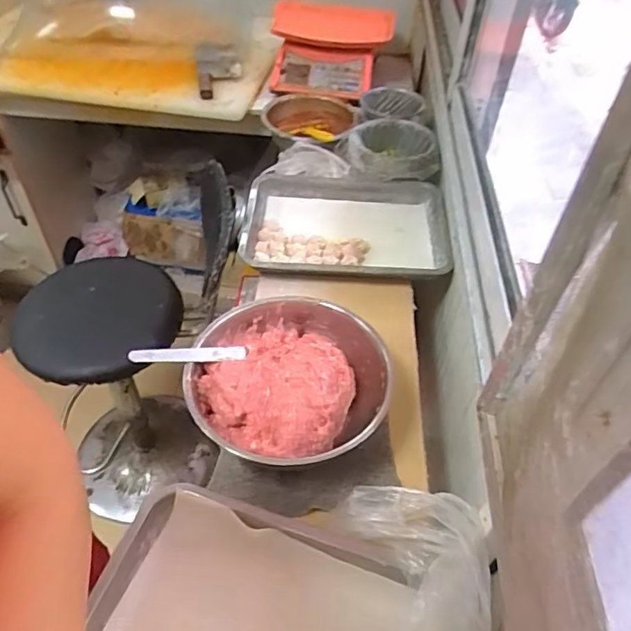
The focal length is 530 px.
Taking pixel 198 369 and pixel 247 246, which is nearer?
pixel 198 369

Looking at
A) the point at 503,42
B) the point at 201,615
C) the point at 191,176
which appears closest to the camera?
the point at 201,615

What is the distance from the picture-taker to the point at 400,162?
0.964 m

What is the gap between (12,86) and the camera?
3.898ft

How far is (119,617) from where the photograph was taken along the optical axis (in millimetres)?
509

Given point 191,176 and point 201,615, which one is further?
point 191,176

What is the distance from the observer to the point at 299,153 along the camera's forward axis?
1.019 m

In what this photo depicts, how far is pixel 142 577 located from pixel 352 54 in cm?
112.1

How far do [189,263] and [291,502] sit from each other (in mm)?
1137

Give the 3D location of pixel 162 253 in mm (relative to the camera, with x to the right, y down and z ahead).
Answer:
(-463, -188, 1599)

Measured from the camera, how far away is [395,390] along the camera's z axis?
726mm

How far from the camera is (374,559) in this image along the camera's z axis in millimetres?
532

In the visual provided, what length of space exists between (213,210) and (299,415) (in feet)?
1.651

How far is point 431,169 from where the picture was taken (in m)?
0.987

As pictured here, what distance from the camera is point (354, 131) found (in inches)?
40.75

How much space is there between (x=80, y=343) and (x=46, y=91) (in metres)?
0.618

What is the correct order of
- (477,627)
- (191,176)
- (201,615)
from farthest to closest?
(191,176)
(201,615)
(477,627)

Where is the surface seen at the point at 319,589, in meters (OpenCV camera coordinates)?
(0.004, 0.274, 0.529)

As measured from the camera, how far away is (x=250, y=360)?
0.670 m

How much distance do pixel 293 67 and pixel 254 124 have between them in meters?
0.175

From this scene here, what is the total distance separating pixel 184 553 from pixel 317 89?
103.7 centimetres

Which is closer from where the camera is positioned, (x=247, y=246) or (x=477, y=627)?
(x=477, y=627)

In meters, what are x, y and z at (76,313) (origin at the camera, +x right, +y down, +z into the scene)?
(-0.454, -0.005, 1.008)
